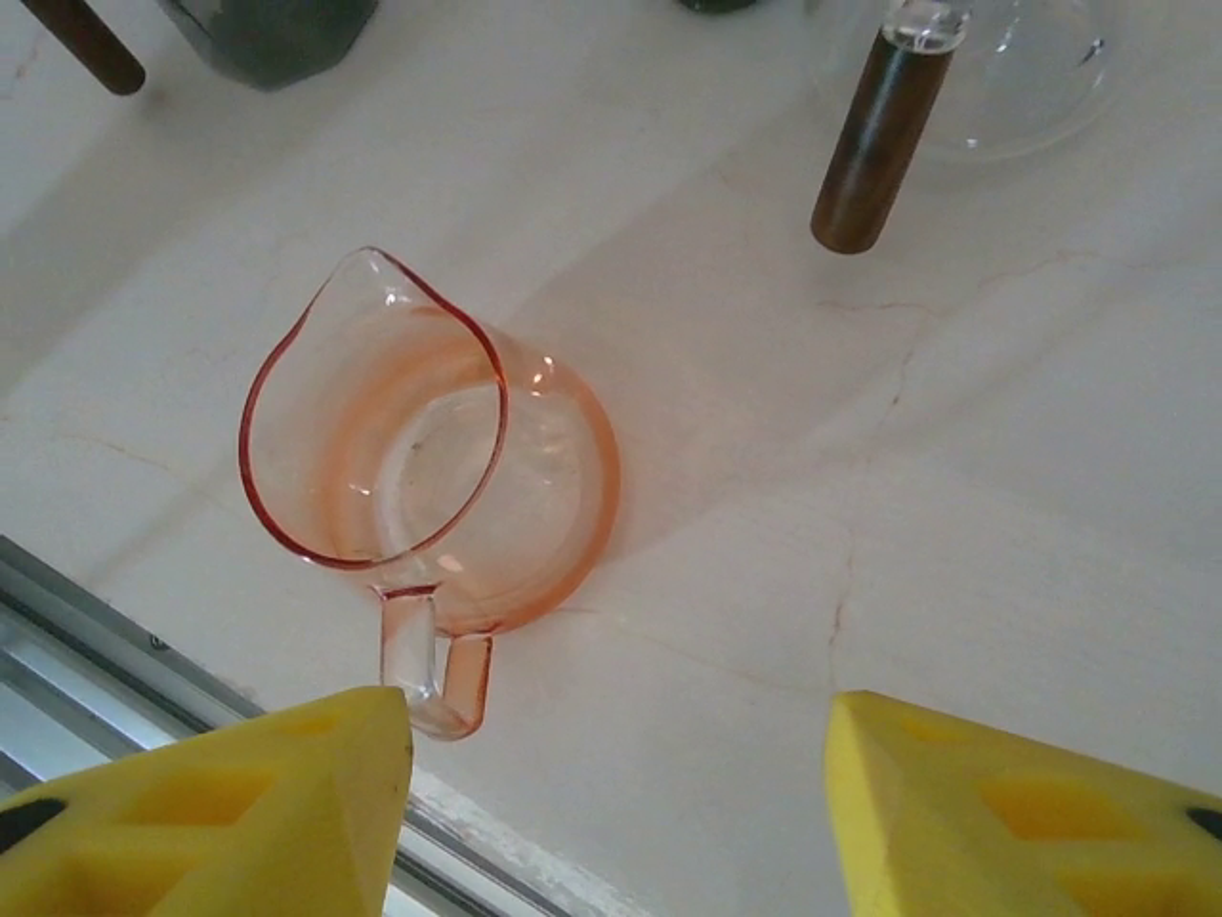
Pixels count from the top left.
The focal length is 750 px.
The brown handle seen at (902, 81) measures 20 millimeters across.
